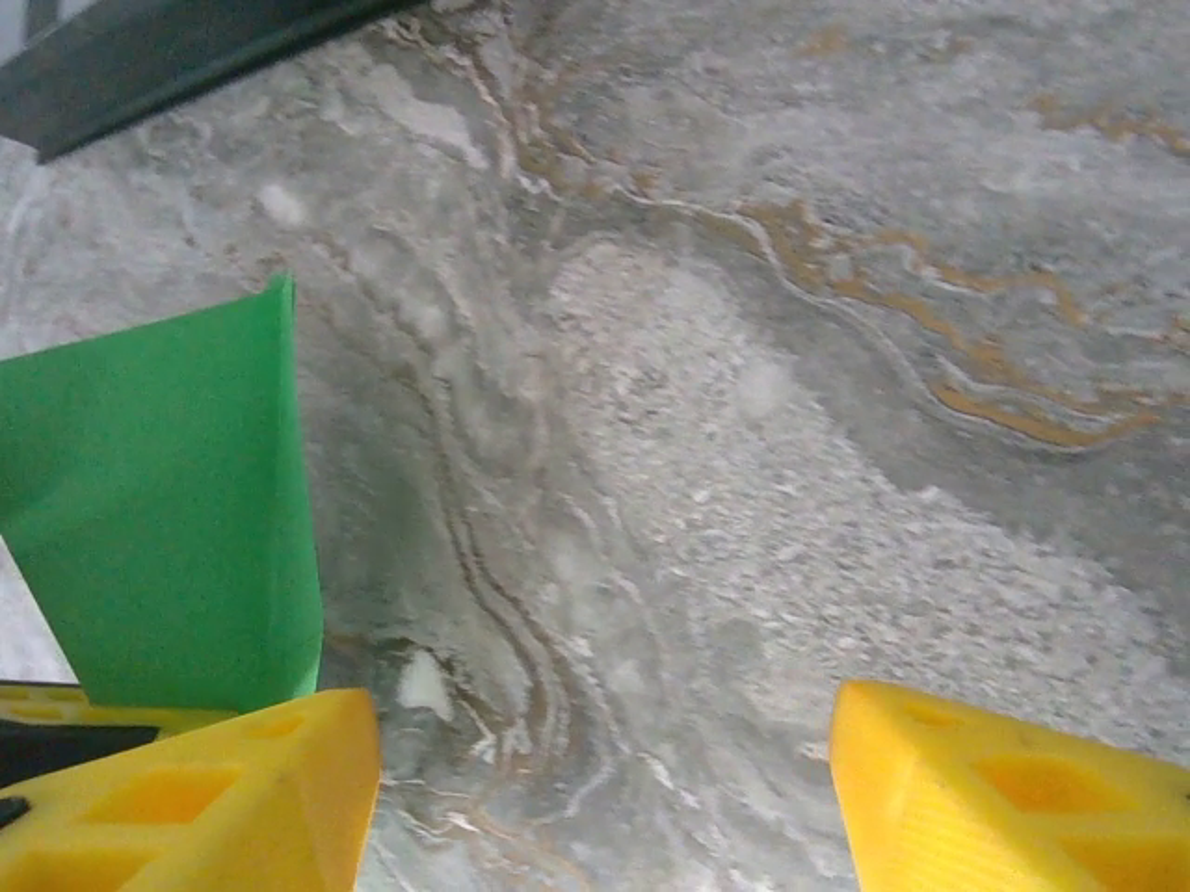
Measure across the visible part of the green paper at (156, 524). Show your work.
True size ≈ 9.5 cm
Edges: (139, 327), (173, 706)
Size in the image = √((173 - 139)² + (706 - 327)²) = 381 px
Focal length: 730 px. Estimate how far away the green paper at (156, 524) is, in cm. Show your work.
Depth = focal length × true size / size in the image = 730 × 9.5 / 381 = 18.2 cm
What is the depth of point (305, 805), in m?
0.074
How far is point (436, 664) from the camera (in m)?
0.204
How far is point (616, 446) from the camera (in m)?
0.175
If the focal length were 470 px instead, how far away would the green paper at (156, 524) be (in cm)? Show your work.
Depth = focal length × true size / size in the image = 470 × 9.5 / 381 = 11.7 cm
